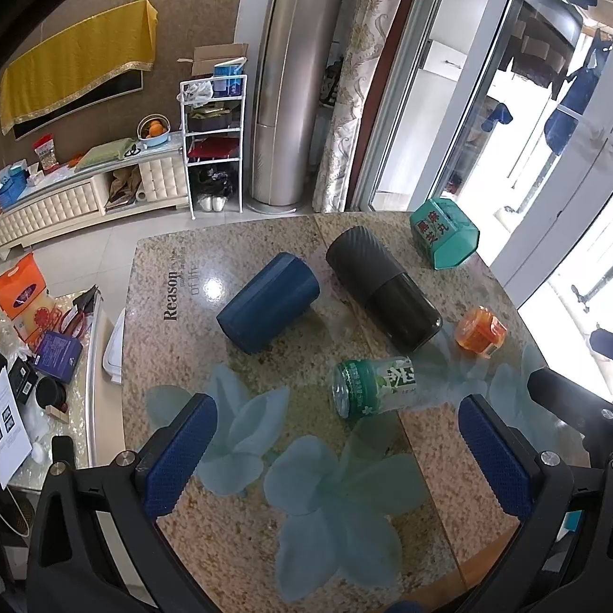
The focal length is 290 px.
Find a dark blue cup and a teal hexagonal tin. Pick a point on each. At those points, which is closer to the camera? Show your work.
Dark blue cup: at (268, 309), depth: about 31.1 cm
Teal hexagonal tin: at (444, 233), depth: about 42.9 cm
Depths: 31.1 < 42.9
Closer: dark blue cup
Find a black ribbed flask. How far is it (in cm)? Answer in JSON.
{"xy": [382, 288], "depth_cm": 35.2}
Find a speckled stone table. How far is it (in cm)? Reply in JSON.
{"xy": [169, 330], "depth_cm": 32.6}
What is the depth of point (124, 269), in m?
1.198
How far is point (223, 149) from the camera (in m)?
1.315
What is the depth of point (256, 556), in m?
0.204
